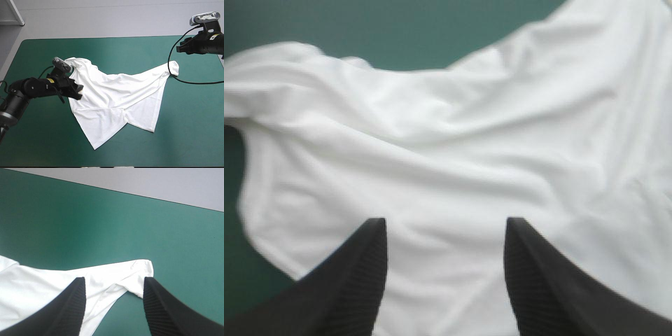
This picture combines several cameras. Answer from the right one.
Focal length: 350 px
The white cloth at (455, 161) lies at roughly 32 centimeters from the camera.
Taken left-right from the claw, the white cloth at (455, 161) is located 1 centimeter to the right.
